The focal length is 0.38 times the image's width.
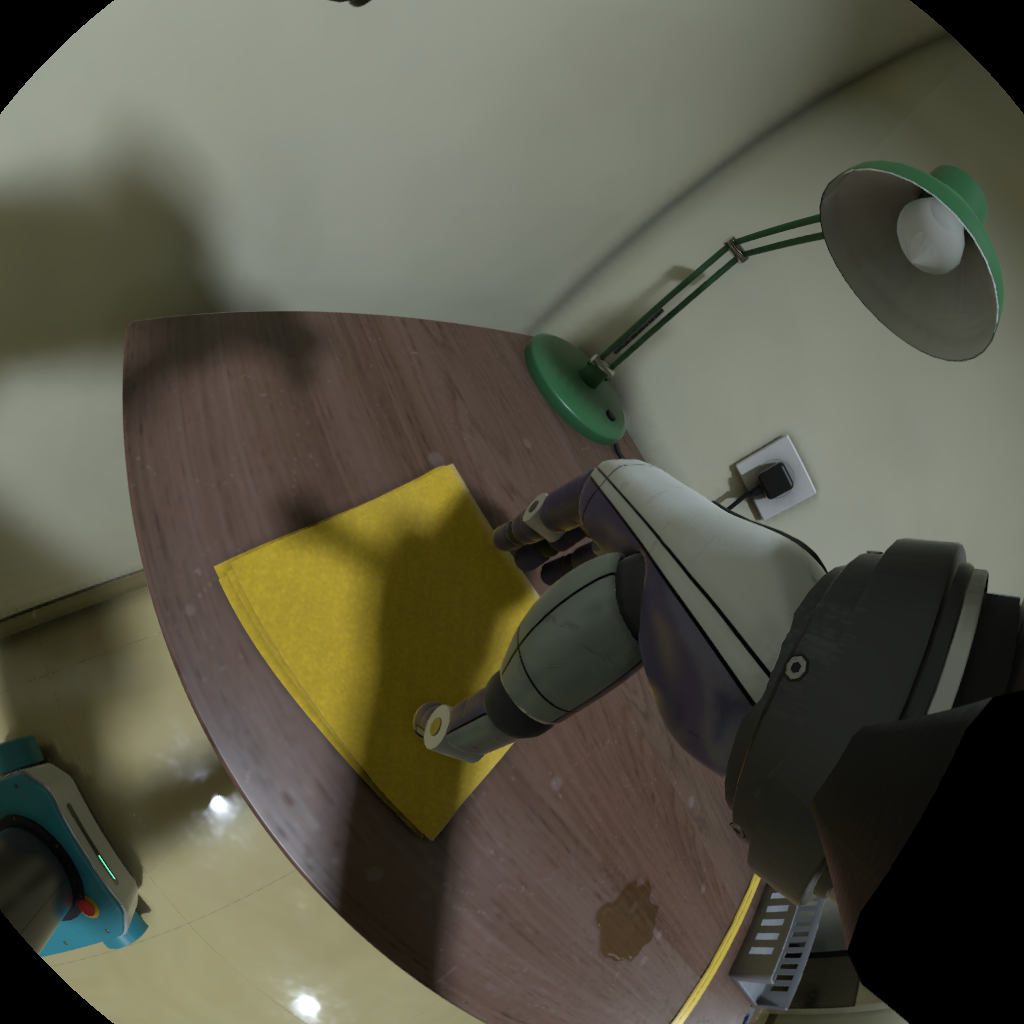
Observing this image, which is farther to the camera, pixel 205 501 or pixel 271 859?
pixel 271 859

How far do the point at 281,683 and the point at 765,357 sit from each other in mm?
563

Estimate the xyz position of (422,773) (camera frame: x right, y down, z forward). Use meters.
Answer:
(-0.046, 0.133, 0.165)

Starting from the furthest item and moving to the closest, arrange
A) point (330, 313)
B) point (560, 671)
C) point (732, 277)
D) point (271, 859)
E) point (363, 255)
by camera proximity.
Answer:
1. point (271, 859)
2. point (732, 277)
3. point (363, 255)
4. point (330, 313)
5. point (560, 671)

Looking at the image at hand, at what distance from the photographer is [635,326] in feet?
1.346

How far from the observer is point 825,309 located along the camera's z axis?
1.058ft

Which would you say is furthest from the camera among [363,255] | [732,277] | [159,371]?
[732,277]

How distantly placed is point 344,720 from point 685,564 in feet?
0.544

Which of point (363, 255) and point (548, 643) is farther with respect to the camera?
point (363, 255)

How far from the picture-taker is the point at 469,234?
0.340 m

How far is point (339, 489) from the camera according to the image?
0.215m

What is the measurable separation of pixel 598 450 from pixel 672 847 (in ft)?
1.409

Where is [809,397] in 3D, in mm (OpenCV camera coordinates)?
(366, -141, 370)

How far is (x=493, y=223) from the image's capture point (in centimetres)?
33.8

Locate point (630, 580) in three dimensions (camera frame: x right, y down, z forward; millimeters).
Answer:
(25, 15, 80)

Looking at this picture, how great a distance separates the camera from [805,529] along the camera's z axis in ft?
1.342

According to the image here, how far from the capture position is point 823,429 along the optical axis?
36.8cm

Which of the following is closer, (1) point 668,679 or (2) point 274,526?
(1) point 668,679

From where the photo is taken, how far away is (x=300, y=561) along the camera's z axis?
0.176 m

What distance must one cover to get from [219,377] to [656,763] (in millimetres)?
443

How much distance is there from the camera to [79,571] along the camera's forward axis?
38.0 centimetres

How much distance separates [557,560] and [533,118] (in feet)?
1.217

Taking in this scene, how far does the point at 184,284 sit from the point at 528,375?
36.3cm
